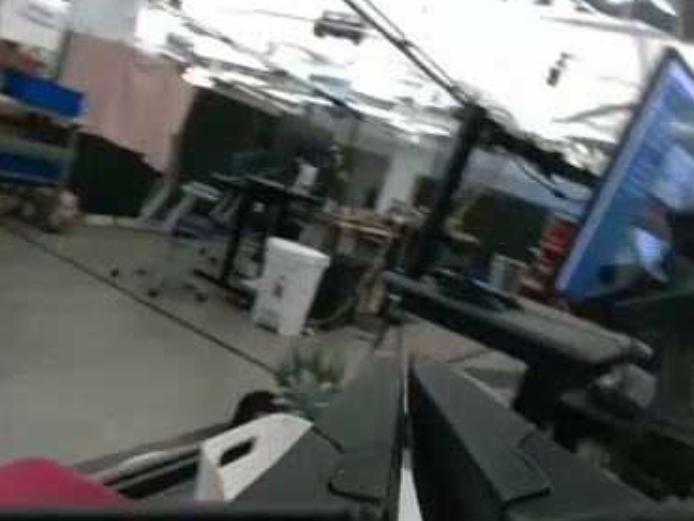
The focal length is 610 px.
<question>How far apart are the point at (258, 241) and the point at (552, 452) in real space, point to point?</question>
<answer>482 centimeters</answer>
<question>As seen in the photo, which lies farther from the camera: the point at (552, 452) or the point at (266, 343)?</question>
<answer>the point at (266, 343)</answer>
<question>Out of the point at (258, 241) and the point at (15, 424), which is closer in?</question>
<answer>the point at (15, 424)</answer>
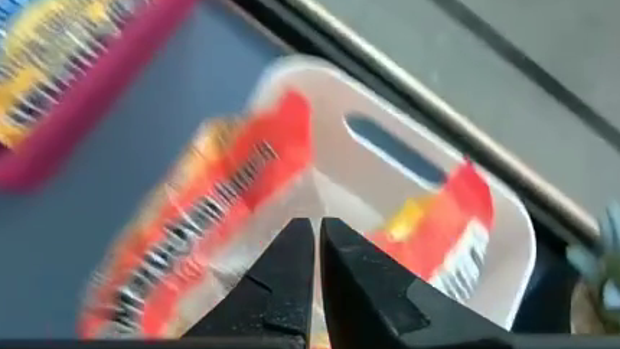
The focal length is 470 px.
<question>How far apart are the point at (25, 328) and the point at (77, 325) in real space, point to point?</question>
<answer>2 centimeters</answer>
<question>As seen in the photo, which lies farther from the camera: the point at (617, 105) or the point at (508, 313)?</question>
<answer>the point at (617, 105)</answer>
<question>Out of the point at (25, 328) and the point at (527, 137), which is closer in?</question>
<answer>the point at (25, 328)</answer>
